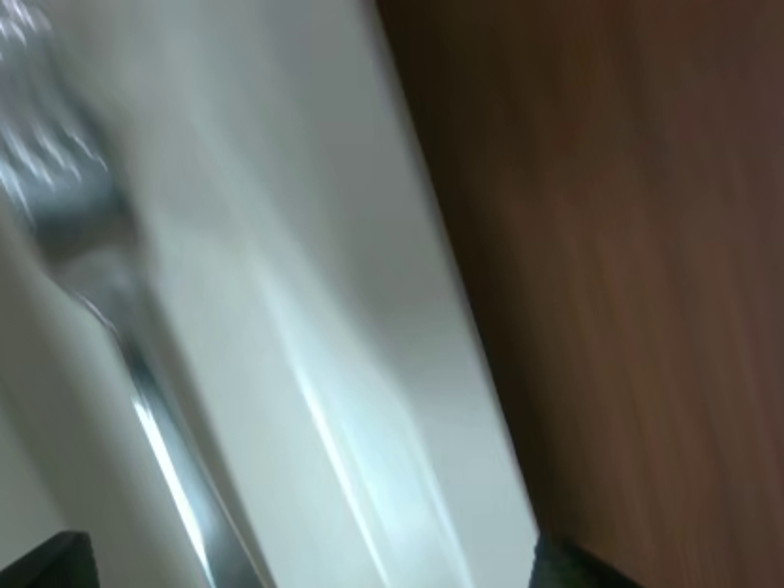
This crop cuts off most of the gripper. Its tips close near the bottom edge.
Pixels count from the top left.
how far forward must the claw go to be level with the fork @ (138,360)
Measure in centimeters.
~6.8 centimeters
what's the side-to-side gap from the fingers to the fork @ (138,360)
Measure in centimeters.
4.3 centimeters to the left
